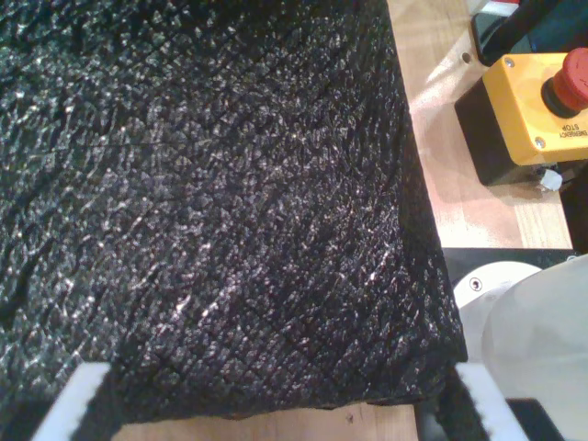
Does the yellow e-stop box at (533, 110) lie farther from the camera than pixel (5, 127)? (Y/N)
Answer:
Y
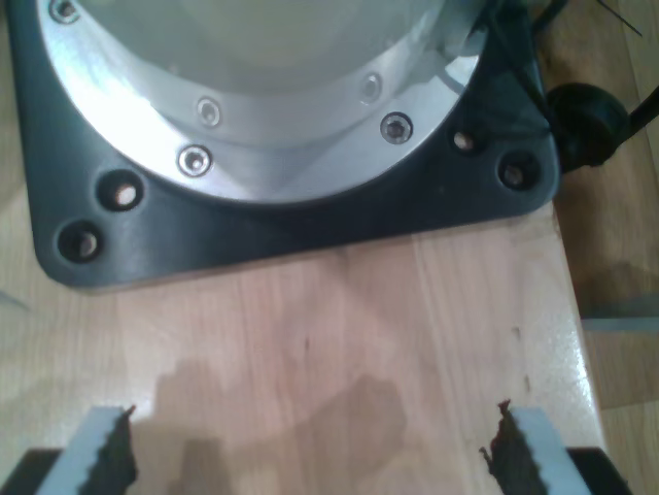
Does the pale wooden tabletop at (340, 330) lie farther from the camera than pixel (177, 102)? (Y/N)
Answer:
Y
